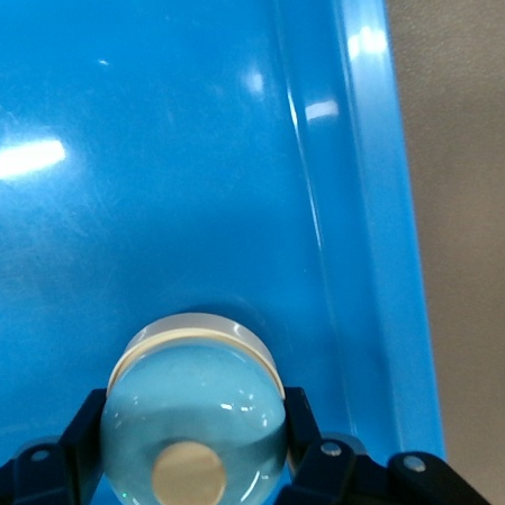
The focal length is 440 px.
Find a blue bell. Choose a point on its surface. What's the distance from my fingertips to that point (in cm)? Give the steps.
Where the fingertips would meet: pixel (196, 406), depth ~ 16.4 cm
Blue bell: pixel (195, 415), depth ~ 11.6 cm
Forward = object depth - fingertip depth = 11.6 - 16.4 = -4.8 cm
Right of the fingertips ~ 0.3 cm
Down from the fingertips ~ -1.5 cm
Distance = sqrt(forward**2 + right**2 + down**2) = sqrt((-4.8)**2 + 0.3**2 + (-1.5)**2) = 5.0 cm
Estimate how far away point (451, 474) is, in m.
0.100
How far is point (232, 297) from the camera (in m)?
0.157
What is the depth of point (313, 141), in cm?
13.8
